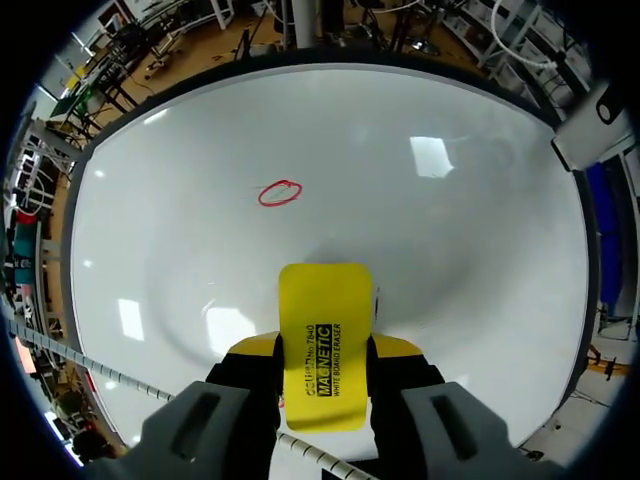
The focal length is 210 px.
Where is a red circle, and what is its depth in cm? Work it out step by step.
Position in the image: (280, 193)
Edges: (258, 200), (301, 186)
Size in the image = √((301 - 258)² + (200 - 186)²) = 45 px
Real size ≈ 3.3 cm
Distance from the camera = focal length × real size / size in the image = 210 × 3.3 / 45 = 15.4 cm
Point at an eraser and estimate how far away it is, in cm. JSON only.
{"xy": [326, 340], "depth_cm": 9.6}
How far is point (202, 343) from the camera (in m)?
0.135
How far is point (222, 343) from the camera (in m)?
0.135
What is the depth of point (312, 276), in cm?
10.2
